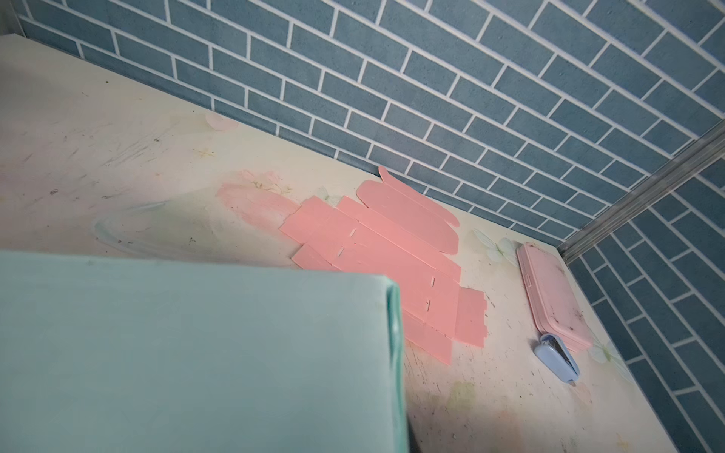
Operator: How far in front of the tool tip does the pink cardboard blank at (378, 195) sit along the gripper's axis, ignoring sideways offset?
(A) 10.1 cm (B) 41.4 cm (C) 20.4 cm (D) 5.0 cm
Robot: (B) 41.4 cm
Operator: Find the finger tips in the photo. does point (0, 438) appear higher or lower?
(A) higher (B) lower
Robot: (B) lower
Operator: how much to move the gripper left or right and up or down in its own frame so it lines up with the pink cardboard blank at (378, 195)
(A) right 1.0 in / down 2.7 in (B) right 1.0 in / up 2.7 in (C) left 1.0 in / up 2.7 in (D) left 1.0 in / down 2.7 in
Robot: (A) right 1.0 in / down 2.7 in
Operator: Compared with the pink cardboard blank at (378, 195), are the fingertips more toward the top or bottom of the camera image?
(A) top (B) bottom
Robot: (B) bottom
